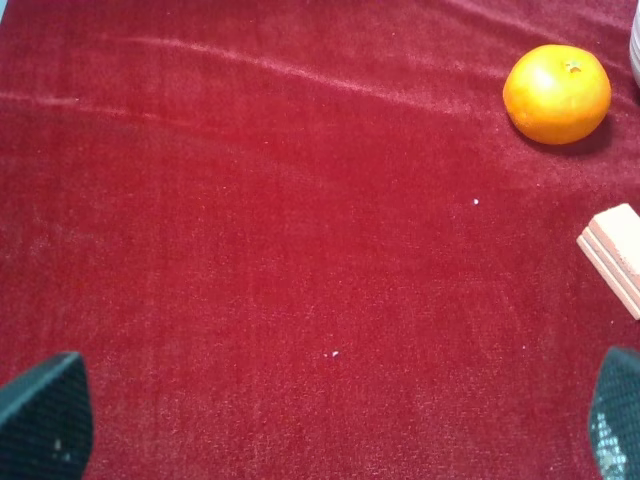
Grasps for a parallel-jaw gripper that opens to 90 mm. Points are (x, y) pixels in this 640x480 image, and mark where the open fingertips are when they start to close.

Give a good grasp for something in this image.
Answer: [[496, 80], [613, 122]]

